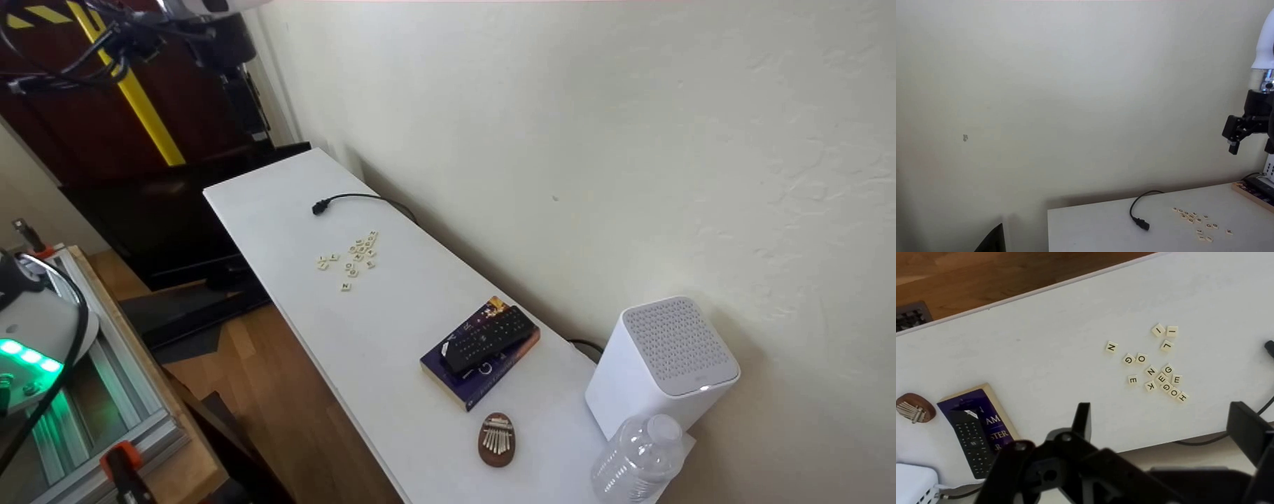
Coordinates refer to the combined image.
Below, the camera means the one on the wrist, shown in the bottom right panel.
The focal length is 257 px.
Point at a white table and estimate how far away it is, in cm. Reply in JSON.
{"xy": [1055, 357], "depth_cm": 47.9}
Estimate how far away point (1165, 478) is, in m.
0.090
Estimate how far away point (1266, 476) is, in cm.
8.2
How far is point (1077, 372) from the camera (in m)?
0.489
